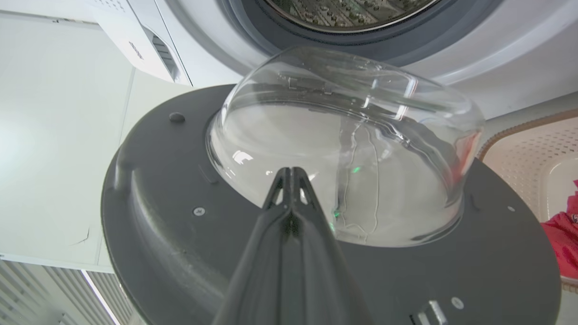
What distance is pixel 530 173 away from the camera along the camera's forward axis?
0.462m

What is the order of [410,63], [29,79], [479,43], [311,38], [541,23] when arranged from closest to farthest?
[541,23] → [479,43] → [410,63] → [311,38] → [29,79]

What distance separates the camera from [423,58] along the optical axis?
1.231ft

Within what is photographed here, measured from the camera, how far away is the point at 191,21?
336 mm

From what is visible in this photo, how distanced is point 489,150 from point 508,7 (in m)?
0.278

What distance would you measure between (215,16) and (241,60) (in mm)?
102

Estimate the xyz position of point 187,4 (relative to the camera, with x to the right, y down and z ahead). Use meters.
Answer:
(-0.134, -0.207, 0.302)

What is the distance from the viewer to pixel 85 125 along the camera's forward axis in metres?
1.073

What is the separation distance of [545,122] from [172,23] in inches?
22.97

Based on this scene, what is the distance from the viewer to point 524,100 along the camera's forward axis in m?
0.433

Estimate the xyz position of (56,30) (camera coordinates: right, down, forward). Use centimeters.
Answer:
(-117.2, -66.6, 111.1)

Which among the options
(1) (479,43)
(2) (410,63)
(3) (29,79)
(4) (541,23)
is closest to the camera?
(4) (541,23)

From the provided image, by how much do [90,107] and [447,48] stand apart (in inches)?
55.10

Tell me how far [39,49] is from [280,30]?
138.9 cm

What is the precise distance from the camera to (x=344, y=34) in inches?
18.35

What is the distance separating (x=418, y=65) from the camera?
0.394m

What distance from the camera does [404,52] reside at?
1.251 feet

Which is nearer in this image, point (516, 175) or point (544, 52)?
point (544, 52)

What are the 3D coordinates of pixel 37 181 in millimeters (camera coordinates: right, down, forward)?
(-1143, 84, 1009)

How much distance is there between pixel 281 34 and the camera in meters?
0.434

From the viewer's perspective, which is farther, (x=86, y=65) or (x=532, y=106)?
(x=86, y=65)

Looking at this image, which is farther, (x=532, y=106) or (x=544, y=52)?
(x=532, y=106)

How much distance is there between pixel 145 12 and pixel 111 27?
0.083 metres
